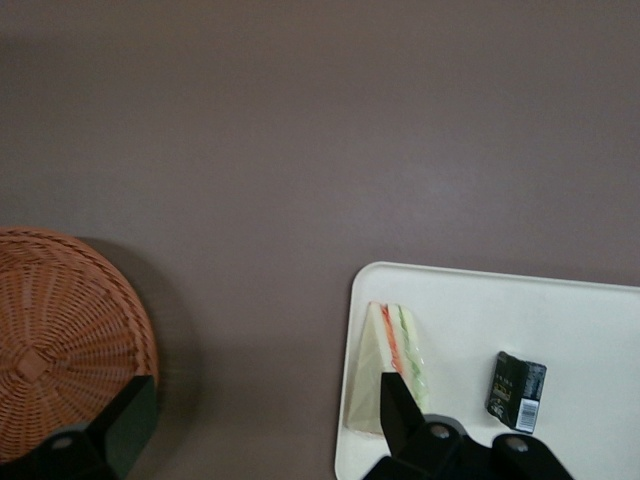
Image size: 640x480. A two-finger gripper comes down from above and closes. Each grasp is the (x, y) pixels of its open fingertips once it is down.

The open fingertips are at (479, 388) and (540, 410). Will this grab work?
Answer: Yes

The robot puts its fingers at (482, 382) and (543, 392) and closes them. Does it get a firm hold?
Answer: Yes

